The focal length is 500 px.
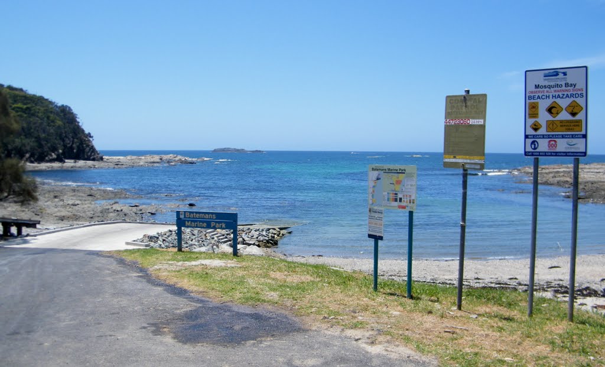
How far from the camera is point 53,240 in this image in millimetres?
18688

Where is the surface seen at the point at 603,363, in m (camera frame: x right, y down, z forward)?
(3.19, 1.90, 5.25)

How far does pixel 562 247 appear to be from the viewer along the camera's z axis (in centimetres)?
2298

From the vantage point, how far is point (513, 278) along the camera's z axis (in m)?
15.9

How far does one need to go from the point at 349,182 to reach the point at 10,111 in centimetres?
5456

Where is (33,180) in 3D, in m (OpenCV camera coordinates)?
(-12.21, -0.13, 22.50)

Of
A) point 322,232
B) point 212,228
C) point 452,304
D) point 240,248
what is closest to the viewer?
point 452,304

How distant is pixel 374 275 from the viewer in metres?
8.66

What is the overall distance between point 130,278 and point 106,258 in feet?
11.9

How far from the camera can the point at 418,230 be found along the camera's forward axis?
2870 cm

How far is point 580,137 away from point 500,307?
116 inches

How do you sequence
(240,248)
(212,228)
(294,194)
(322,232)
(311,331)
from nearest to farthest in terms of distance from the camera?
(311,331)
(212,228)
(240,248)
(322,232)
(294,194)

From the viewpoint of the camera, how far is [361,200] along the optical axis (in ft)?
152

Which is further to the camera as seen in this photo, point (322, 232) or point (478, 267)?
point (322, 232)

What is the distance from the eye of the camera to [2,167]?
21.3 meters

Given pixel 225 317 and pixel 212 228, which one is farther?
pixel 212 228

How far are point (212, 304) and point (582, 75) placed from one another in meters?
6.23

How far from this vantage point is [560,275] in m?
16.4

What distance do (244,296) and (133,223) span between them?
17.0 meters

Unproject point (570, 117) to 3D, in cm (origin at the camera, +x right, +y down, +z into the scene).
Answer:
(357, -87, 662)

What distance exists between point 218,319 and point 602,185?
58.2 meters

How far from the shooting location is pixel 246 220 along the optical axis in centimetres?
3431

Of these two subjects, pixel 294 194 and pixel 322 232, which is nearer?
pixel 322 232
